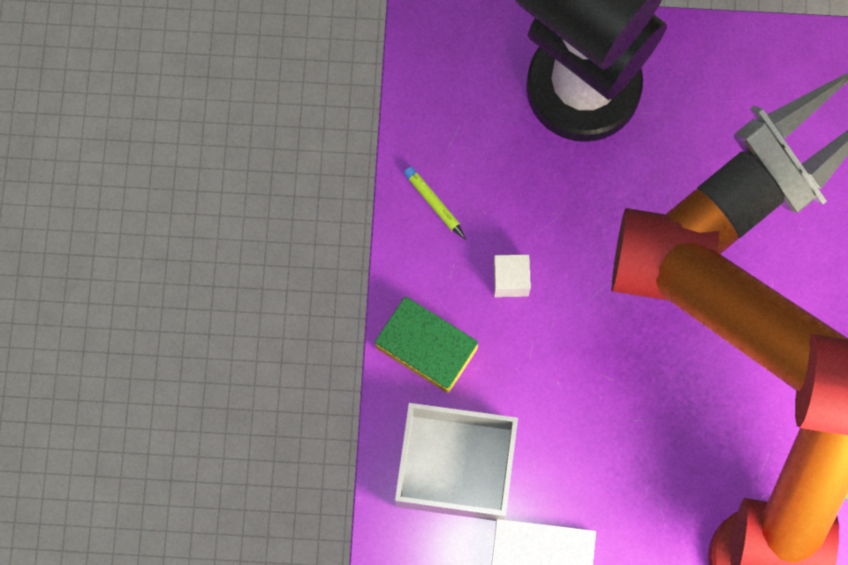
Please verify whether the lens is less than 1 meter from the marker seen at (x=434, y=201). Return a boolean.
False
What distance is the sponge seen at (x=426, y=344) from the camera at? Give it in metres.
Approx. 2.06 meters
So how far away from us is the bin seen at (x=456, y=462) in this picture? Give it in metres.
Approx. 2.06 meters
